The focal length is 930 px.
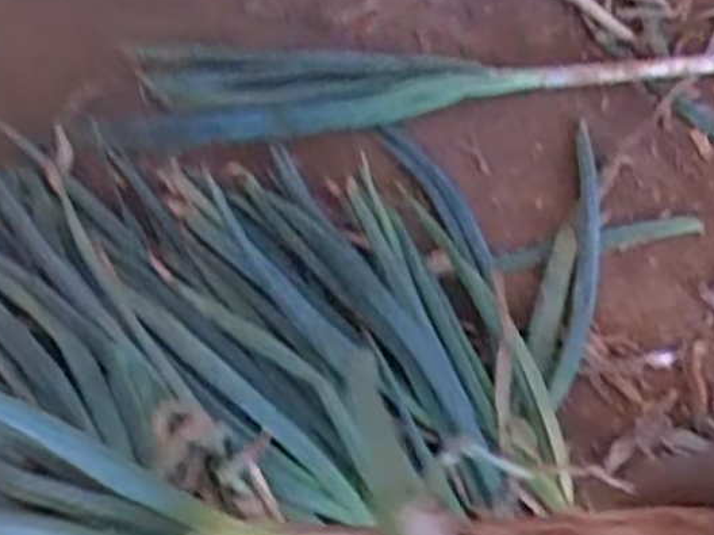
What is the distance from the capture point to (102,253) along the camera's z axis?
2.994 feet

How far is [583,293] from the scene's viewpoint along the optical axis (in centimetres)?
93.0

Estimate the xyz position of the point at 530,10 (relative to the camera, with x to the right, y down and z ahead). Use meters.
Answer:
(0.211, -0.312, 1.150)

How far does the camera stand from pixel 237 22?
1133mm

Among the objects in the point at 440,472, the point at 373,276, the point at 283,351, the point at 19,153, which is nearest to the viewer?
the point at 440,472

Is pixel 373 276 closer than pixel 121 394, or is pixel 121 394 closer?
pixel 121 394

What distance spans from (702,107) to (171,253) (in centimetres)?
61.9

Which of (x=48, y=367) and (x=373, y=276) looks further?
(x=373, y=276)

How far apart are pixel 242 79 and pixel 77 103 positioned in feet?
0.694

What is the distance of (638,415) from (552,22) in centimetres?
51.6

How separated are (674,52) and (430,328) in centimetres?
50.1

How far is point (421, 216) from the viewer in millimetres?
993

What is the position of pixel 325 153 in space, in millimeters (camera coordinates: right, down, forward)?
(-34, -122, 1015)

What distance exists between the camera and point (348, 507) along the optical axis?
74.1 centimetres

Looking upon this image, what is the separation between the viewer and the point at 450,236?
976 millimetres

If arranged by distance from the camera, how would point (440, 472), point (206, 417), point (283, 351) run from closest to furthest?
point (440, 472)
point (206, 417)
point (283, 351)

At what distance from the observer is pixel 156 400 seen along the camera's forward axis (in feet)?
2.361

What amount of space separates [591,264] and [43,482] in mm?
621

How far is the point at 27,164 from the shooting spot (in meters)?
1.012

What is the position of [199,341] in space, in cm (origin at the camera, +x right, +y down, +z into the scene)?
(-13.8, 6.5, 81.5)

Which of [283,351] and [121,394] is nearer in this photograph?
[121,394]

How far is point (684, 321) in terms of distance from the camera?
927 millimetres

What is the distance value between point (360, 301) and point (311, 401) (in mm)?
136
